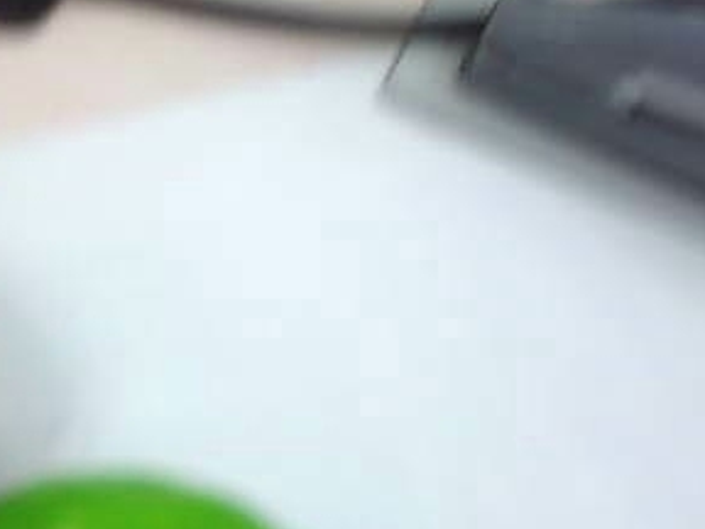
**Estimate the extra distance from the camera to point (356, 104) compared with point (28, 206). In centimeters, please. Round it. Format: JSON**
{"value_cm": 6}

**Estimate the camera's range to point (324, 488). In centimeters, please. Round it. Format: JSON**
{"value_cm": 24}

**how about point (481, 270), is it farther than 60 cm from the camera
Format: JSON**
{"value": false}

